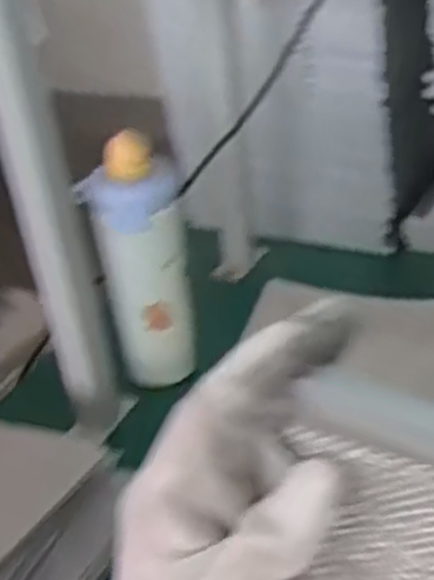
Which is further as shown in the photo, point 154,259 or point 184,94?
point 184,94

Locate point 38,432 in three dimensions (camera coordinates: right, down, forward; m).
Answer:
(-0.195, 0.156, 0.943)

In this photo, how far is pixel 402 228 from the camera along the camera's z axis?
3.495 ft

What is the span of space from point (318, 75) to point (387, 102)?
84 millimetres

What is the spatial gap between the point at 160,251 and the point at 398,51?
1.176 feet

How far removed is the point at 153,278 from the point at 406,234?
1.261 ft

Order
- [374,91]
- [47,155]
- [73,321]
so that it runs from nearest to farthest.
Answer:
[47,155] → [73,321] → [374,91]

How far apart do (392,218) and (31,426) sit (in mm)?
491

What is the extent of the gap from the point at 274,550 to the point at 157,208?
1.940 feet

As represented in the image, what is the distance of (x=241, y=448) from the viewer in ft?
0.85

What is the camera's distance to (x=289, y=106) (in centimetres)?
100.1

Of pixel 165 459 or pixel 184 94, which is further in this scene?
pixel 184 94

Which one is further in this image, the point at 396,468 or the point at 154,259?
the point at 154,259

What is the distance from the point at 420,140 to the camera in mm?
1010

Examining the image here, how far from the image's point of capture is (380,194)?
105.3 centimetres

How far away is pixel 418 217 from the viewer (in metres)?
1.05

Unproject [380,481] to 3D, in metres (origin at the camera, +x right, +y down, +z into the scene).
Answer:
(0.048, 0.056, 0.248)

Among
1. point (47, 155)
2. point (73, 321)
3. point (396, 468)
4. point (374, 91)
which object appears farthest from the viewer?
point (374, 91)

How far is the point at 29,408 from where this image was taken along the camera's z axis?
0.93 meters

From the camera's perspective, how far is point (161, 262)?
82.8 cm

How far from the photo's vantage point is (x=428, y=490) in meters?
0.24

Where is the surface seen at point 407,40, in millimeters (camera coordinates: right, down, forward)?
(204, -262, 954)

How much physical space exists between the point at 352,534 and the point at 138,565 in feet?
0.22
